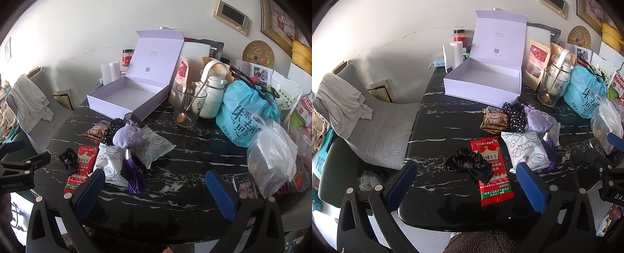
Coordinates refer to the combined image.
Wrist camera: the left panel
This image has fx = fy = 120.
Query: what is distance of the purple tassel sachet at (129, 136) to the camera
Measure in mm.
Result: It's roughly 219 millimetres from the lens.
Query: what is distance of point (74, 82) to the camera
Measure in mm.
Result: It's roughly 757 millimetres from the lens.
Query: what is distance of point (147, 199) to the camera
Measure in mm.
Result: It's roughly 208 millimetres from the lens.
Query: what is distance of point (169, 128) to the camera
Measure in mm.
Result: It's roughly 352 millimetres from the lens.
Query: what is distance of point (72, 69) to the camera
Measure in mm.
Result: It's roughly 670 millimetres from the lens.
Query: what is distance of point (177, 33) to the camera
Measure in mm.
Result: It's roughly 353 millimetres from the lens.
